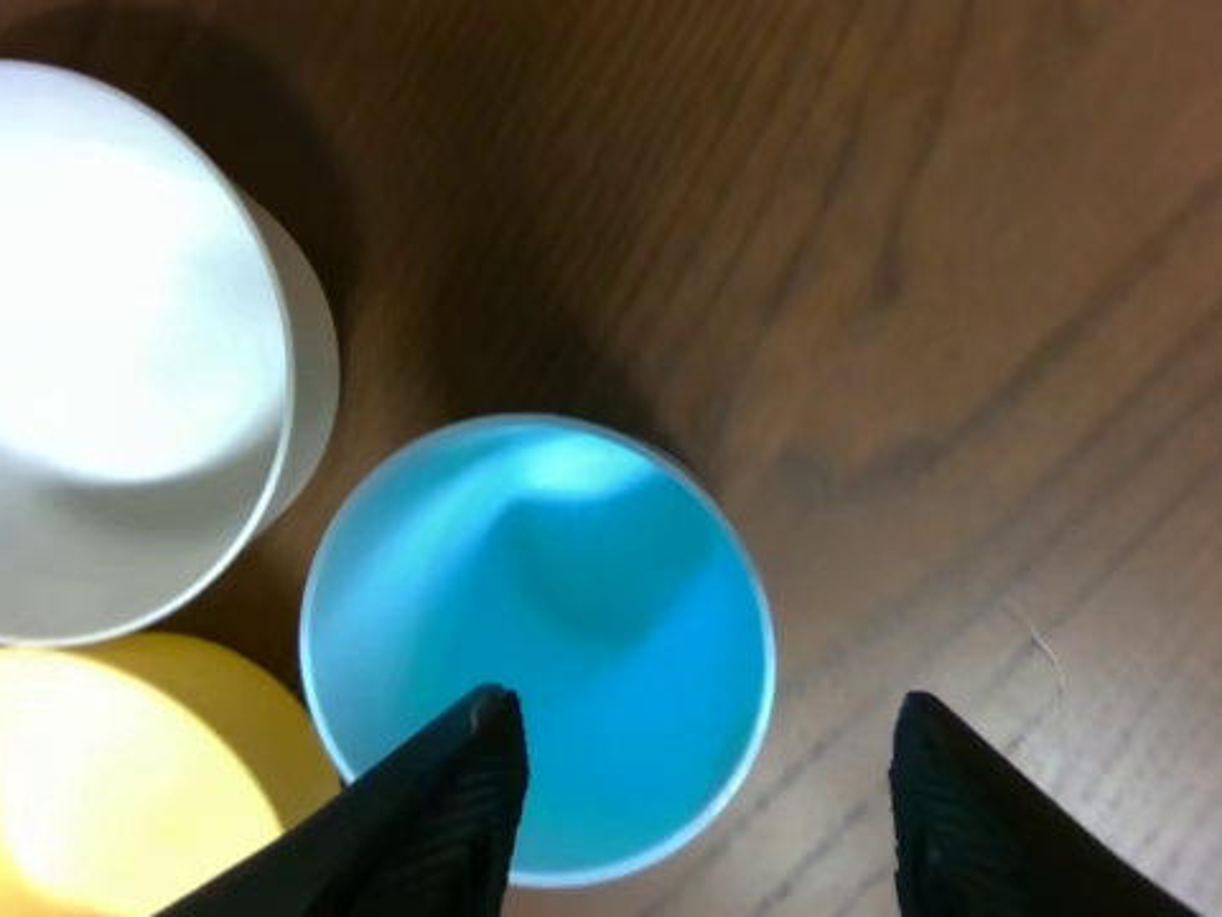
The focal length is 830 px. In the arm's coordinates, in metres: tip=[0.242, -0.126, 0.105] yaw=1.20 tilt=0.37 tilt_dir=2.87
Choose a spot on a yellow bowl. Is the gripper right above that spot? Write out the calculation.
Yellow bowl: pixel (108, 765)
Spot straight below the gripper: (716, 569)
Gap right in the image ~ -0.167 m
Gap up in the image ~ -0.057 m
Image right, in the arm's axes = (cos(yaw), sin(yaw)) = (cos(1.20), sin(1.20)) = (0.362, 0.932)
Image up, in the arm's axes = (-sin(yaw), cos(yaw)) = (-0.932, 0.362)
Move = gap right * image right + gap up * image up = -0.167 * (0.362, 0.932) + (-0.057) * (-0.932, 0.362) = (-0.007, -0.176) m
Target = tip + move = (0.242, -0.126) + (-0.007, -0.176) = (0.235, -0.302) m
Distance to move = sqrt((-0.007)**2 + (-0.176)**2) = 0.176 m
Lined up (within 0.02 m)? 0.176 >= 0.02, so no
